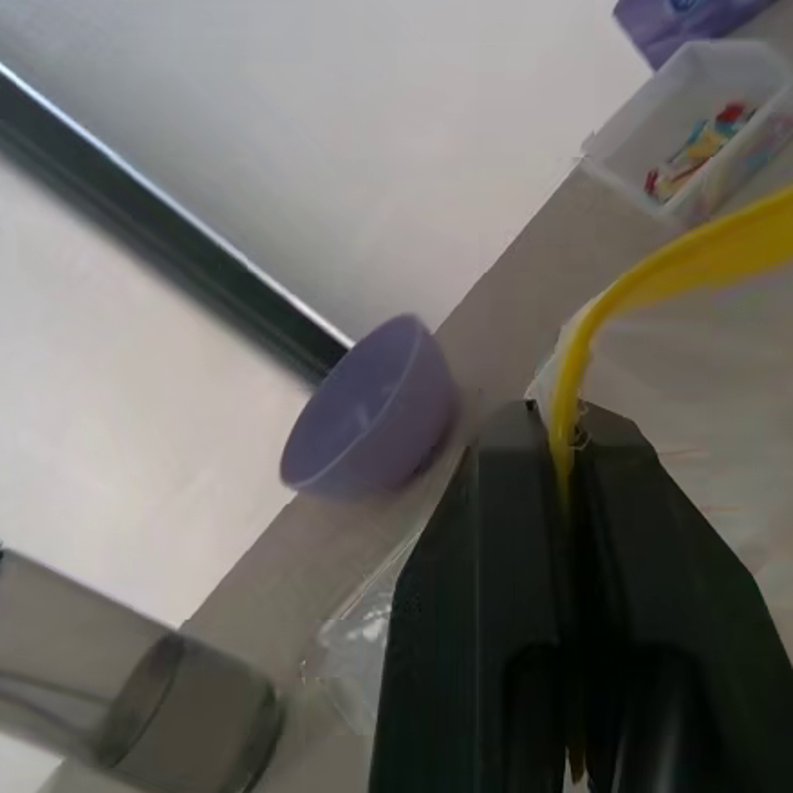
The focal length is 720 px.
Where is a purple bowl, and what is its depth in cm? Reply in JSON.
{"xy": [374, 430], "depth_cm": 42.9}
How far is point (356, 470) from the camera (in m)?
0.435
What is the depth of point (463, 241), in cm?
83.2
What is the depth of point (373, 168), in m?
0.792
